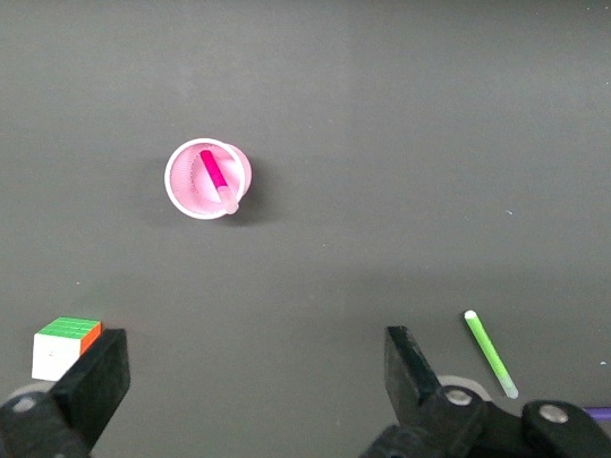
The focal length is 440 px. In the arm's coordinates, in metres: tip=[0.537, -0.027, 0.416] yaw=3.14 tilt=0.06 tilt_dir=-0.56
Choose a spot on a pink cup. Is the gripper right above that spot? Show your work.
Pink cup: at (189, 186)
Spot straight below the gripper: (295, 219)
Offset right in the picture ≈ -0.133 m
Offset up in the picture ≈ 0.049 m
Picture right, in the arm's axes = (cos(yaw), sin(yaw)) = (cos(3.14), sin(3.14)) = (-1.000, 0.002)
Picture up, in the arm's axes = (-sin(yaw), cos(yaw)) = (-0.002, -1.000)
Move = offset right × picture right + offset up × picture up = -0.133 × (-1.000, 0.002) + 0.049 × (-0.002, -1.000) = (0.133, -0.049) m
Target = tip + move = (0.537, -0.027) + (0.133, -0.049) = (0.670, -0.076) m
Distance to move = √(0.133² + (-0.049)²) = 0.142 m
Lined up (within 0.02 m)? 0.142 ≥ 0.02, so no
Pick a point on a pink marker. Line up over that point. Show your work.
Pink marker: at (228, 197)
Spot straight below the gripper: (295, 219)
Offset right in the picture ≈ -0.072 m
Offset up in the picture ≈ 0.037 m
Picture right, in the arm's axes = (cos(yaw), sin(yaw)) = (cos(3.14), sin(3.14)) = (-1.000, 0.002)
Picture up, in the arm's axes = (-sin(yaw), cos(yaw)) = (-0.002, -1.000)
Move = offset right × picture right + offset up × picture up = -0.072 × (-1.000, 0.002) + 0.037 × (-0.002, -1.000) = (0.072, -0.037) m
Target = tip + move = (0.537, -0.027) + (0.072, -0.037) = (0.609, -0.064) m
Distance to move = √(0.072² + (-0.037)²) = 0.081 m
Already lined up (within 0.02 m)? 0.081 ≥ 0.02, so no
